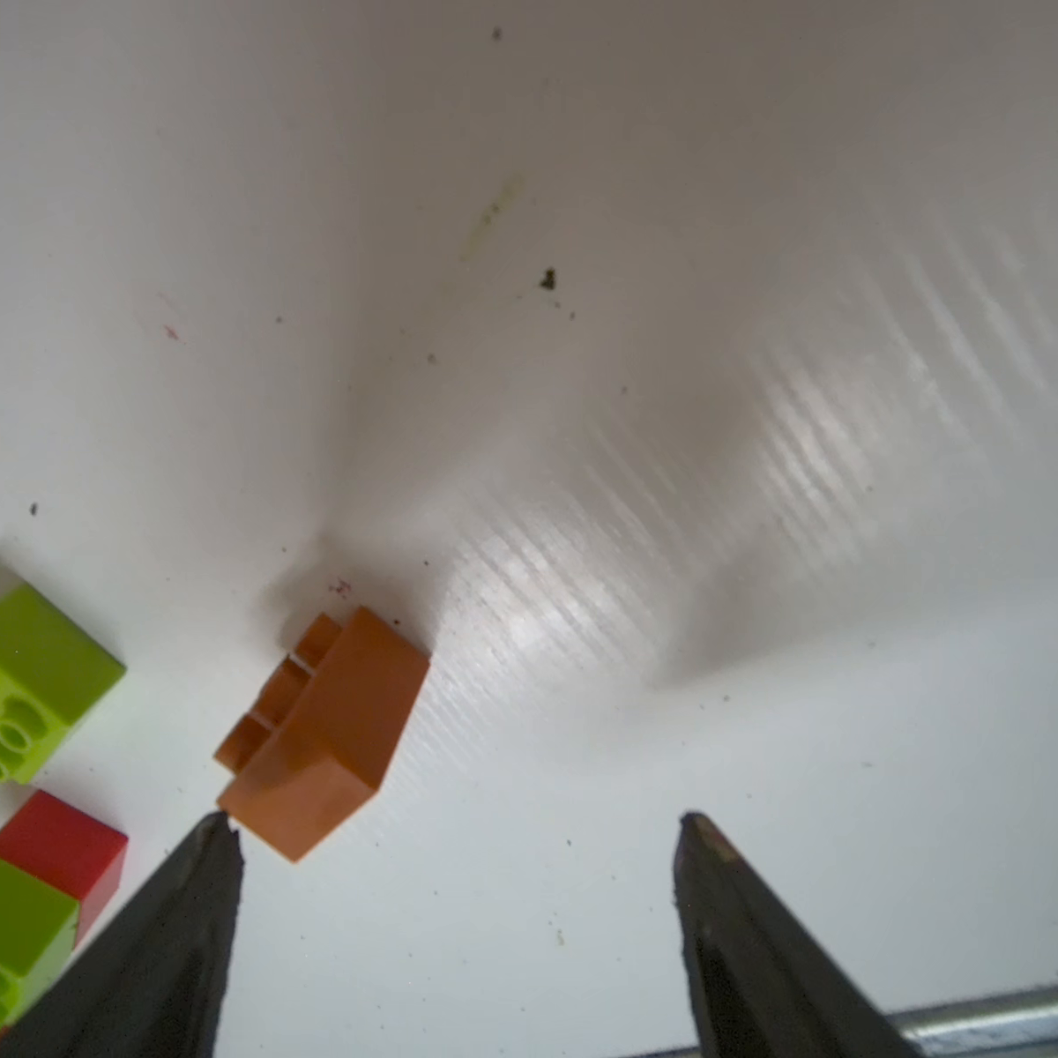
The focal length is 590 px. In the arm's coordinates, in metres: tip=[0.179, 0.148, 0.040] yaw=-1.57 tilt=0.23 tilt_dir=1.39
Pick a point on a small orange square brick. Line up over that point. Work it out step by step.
Small orange square brick: at (329, 733)
Where the gripper would land: (492, 702)
Offset right in the picture ≈ -0.024 m
Offset up in the picture ≈ 0.012 m, ignoring height (the point only appears below the landing spot because of the viewpoint)
Picture right, in the arm's axes = (cos(yaw), sin(yaw)) = (cos(-1.57), sin(-1.57)) = (0.001, -1.000)
Picture up, in the arm's axes = (-sin(yaw), cos(yaw)) = (1.000, 0.001)
Move = offset right × picture right + offset up × picture up = -0.024 × (0.001, -1.000) + 0.012 × (1.000, 0.001) = (0.012, 0.024) m
Target = tip + move = (0.179, 0.148) + (0.012, 0.024) = (0.191, 0.172) m
Distance to move = √(0.012² + 0.024²) = 0.027 m
Lined up to begin with (within 0.02 m)? 0.027 ≥ 0.02, so no
